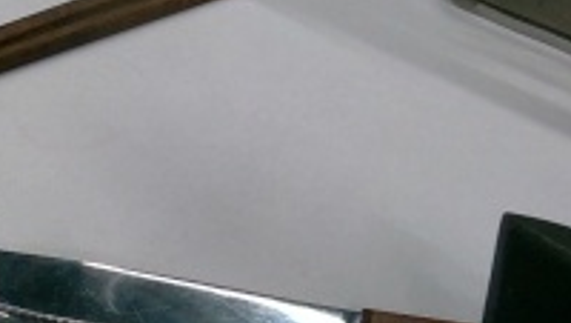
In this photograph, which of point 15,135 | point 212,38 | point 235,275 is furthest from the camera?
point 212,38

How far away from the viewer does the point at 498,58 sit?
191mm

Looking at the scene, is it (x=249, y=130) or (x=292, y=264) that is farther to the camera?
(x=249, y=130)

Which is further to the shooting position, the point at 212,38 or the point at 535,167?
the point at 212,38

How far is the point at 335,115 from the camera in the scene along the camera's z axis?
0.174m

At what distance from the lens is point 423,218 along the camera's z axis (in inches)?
6.05

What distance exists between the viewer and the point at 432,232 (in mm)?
151

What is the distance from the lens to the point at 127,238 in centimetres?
14.5

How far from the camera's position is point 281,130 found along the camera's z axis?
17.0 cm

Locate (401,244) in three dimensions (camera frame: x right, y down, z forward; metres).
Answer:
(0.026, 0.019, 0.149)

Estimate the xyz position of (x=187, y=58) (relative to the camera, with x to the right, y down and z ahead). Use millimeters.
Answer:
(-30, -31, 186)

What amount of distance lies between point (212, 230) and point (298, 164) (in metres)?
0.029

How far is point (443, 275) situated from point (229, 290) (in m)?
0.048

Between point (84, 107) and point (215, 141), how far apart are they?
40 millimetres

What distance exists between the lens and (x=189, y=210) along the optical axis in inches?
5.96

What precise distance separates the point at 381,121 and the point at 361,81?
0.051 ft

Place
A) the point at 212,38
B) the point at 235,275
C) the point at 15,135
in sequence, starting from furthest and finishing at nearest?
the point at 212,38 → the point at 15,135 → the point at 235,275

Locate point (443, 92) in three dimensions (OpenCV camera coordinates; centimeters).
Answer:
(4.2, -1.8, 18.1)

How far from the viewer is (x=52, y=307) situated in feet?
0.421

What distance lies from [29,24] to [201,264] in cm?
9.9

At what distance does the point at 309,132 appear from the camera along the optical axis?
170mm

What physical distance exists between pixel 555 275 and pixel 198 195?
3.52 inches

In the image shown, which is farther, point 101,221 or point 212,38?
point 212,38
